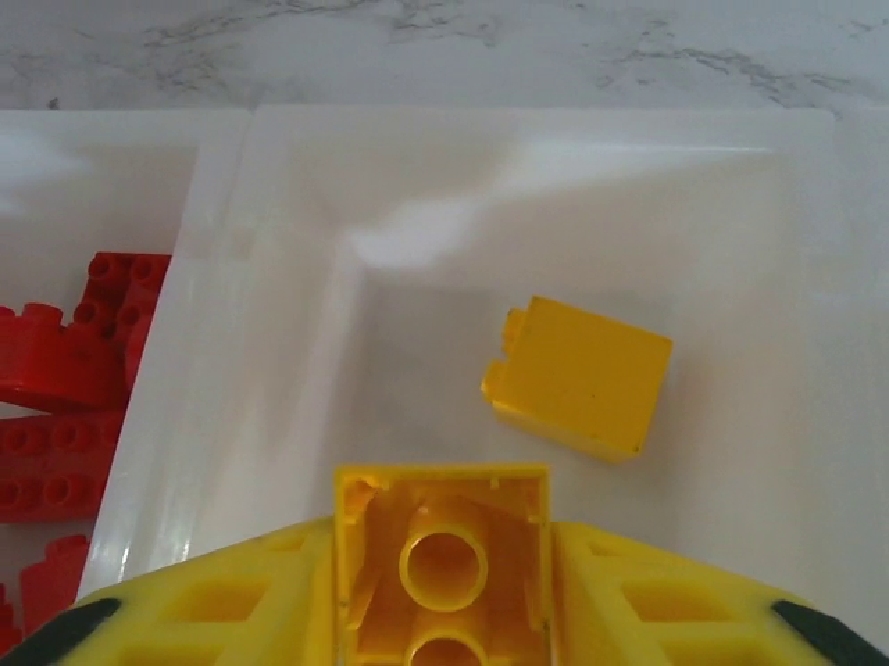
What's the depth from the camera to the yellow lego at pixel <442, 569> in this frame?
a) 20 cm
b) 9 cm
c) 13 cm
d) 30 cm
b
